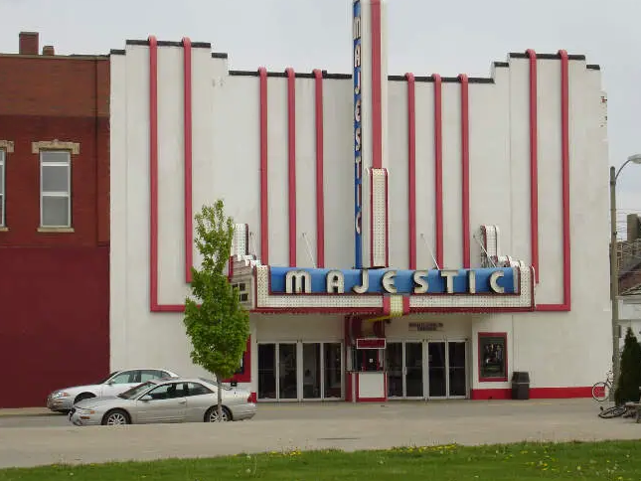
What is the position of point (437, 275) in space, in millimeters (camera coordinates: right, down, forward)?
(4064, 1223, 44597)

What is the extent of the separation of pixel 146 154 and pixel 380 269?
922 centimetres

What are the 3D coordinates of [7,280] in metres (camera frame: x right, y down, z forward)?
(-10.76, 1.38, 44.32)

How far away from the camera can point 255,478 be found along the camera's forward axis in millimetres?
17702

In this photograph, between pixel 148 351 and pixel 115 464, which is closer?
pixel 115 464

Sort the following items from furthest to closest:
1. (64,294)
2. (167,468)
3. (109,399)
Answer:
(64,294) > (109,399) > (167,468)

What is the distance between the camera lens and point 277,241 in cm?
4645

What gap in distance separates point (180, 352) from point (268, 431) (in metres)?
17.4

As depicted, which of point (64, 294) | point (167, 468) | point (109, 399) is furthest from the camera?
point (64, 294)

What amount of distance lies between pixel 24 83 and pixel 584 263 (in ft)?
70.6

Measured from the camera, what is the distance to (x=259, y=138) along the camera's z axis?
46.4 meters

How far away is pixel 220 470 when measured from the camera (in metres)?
18.7

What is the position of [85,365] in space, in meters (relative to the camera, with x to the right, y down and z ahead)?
(-8.09, 4.30, 44.48)

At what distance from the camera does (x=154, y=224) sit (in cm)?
4520

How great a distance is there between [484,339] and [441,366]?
1.88m

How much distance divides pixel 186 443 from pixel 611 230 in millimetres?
18694

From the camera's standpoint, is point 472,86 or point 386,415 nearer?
point 386,415

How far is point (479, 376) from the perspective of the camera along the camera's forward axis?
1876 inches

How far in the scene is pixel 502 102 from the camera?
4831 cm

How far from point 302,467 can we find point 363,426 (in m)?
11.2

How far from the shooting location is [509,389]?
47.8 metres

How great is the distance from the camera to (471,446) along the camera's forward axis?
2257cm

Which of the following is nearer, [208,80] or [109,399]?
[109,399]
